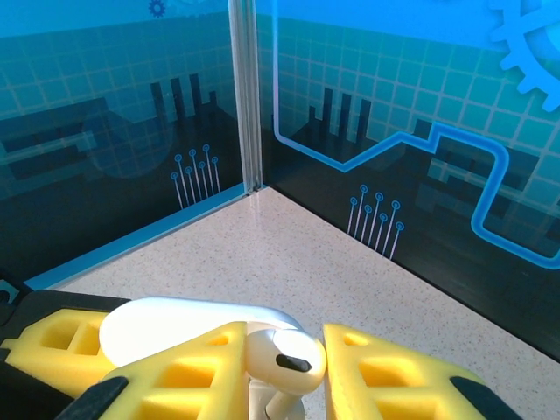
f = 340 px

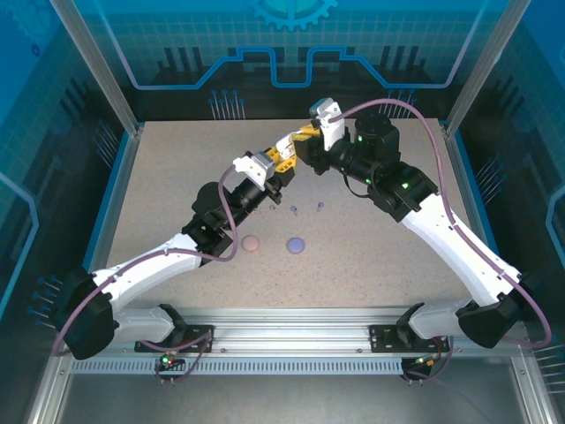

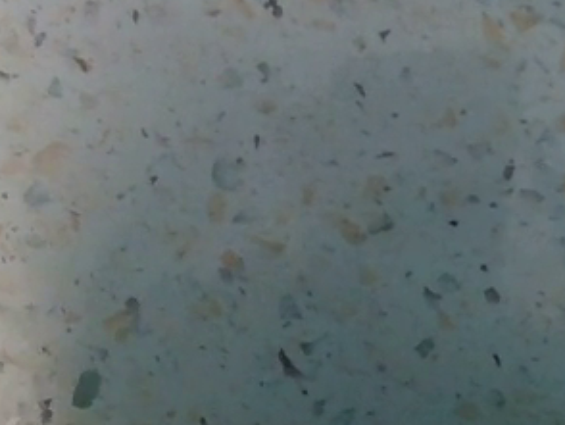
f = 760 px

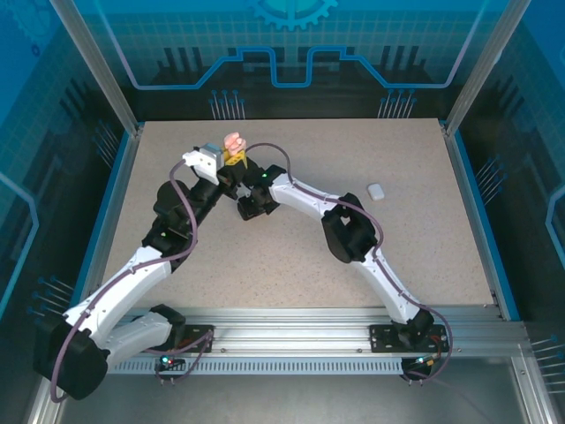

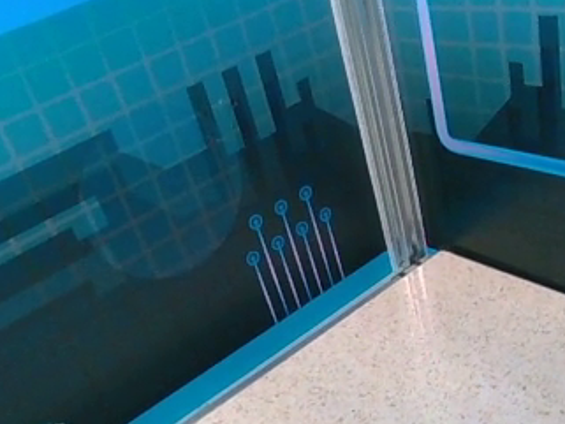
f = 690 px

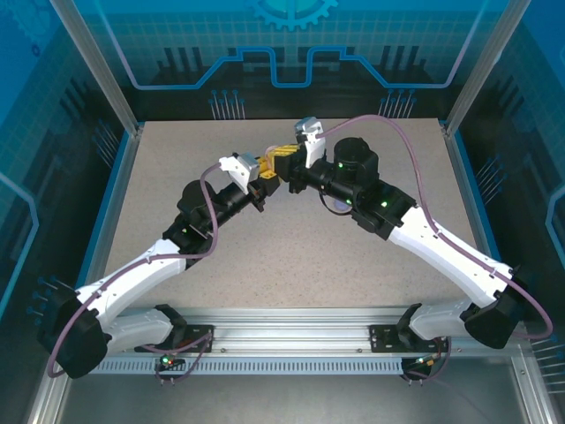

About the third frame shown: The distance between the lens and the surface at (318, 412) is 9.3 cm.
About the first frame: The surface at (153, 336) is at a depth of 9.4 cm.
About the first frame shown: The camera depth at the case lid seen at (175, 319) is 9.6 cm.
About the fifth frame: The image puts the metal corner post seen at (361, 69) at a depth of 81.2 cm.
